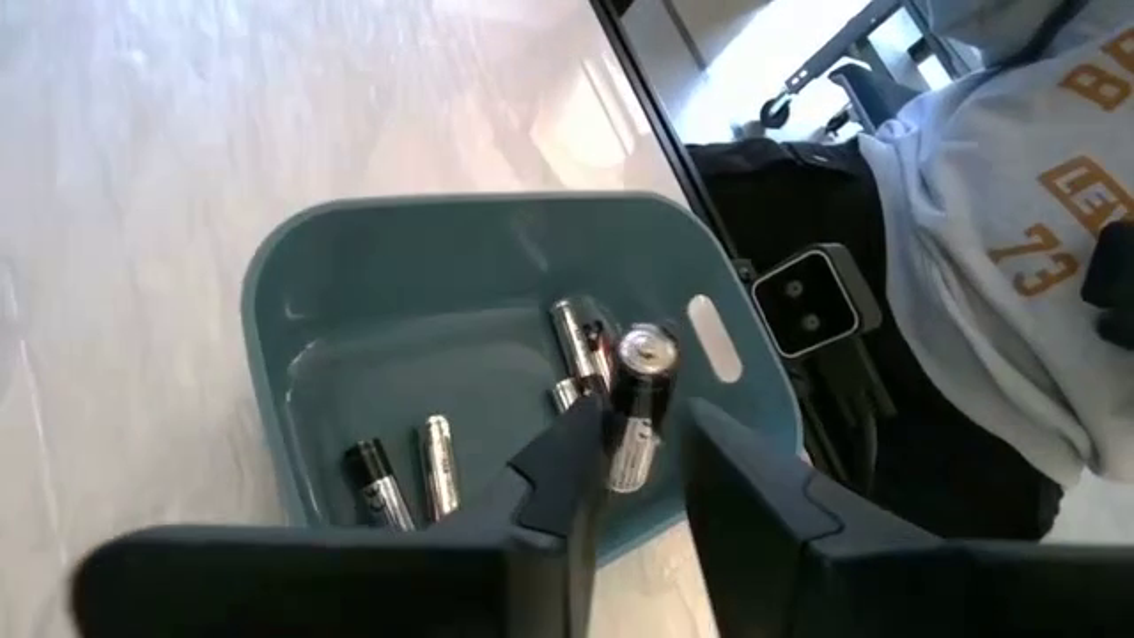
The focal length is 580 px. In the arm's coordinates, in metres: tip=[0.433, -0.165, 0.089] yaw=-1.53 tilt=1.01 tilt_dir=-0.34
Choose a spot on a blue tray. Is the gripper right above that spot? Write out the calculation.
Blue tray: at (479, 371)
Where the gripper would land: (456, 522)
Gap right in the image ≈ 0.000 m
Gap up in the image ≈ 0.050 m
Image right, in the arm's axes = (cos(yaw), sin(yaw)) = (cos(-1.53), sin(-1.53)) = (0.041, -0.999)
Image up, in the arm's axes = (-sin(yaw), cos(yaw)) = (0.999, 0.041)
Move = gap right × image right + gap up × image up = 0.000 × (0.041, -0.999) + 0.050 × (0.999, 0.041) = (0.050, 0.002) m
New position = tip + move = (0.433, -0.165) + (0.050, 0.002) = (0.483, -0.163) m
Distance to move = √(0.050² + 0.002²) = 0.050 m
Lined up (within 0.02 m)? 0.050 ≥ 0.02, so no
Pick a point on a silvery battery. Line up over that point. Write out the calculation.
Silvery battery: at (633, 406)
Where the gripper would land: (456, 522)
Gap right in the image ≈ -0.010 m (as if seen from straight overhead; perspective puts the point's pixel right of the landing spot)
Gap up in the image ≈ -0.005 m (as if seen from straight overhead; perspective puts the point's pixel above the landing spot)
Image right, in the arm's axes = (cos(yaw), sin(yaw)) = (cos(-1.53), sin(-1.53)) = (0.041, -0.999)
Image up, in the arm's axes = (-sin(yaw), cos(yaw)) = (0.999, 0.041)
Move = gap right × image right + gap up × image up = -0.010 × (0.041, -0.999) + (-0.005) × (0.999, 0.041) = (-0.005, 0.010) m
New position = tip + move = (0.433, -0.165) + (-0.005, 0.010) = (0.428, -0.155) m
Distance to move = √((-0.005)² + 0.010²) = 0.011 m
Lined up to begin with (within 0.02 m)? 0.011 < 0.02, so yes
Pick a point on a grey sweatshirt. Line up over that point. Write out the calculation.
Grey sweatshirt: at (1010, 211)
Where the gripper would land: (456, 522)
Gap right in the image ≈ 0.286 m
Gap up in the image ≈ 0.191 m
Image right, in the arm's axes = (cos(yaw), sin(yaw)) = (cos(-1.53), sin(-1.53)) = (0.041, -0.999)
Image up, in the arm's axes = (-sin(yaw), cos(yaw)) = (0.999, 0.041)
Move = gap right × image right + gap up × image up = 0.286 × (0.041, -0.999) + 0.191 × (0.999, 0.041) = (0.203, -0.278) m
New position = tip + move = (0.433, -0.165) + (0.203, -0.278) = (0.636, -0.443) m
Distance to move = √(0.203² + (-0.278)²) = 0.344 m
Lined up to begin with (within 0.02 m)? 0.344 ≥ 0.02, so no
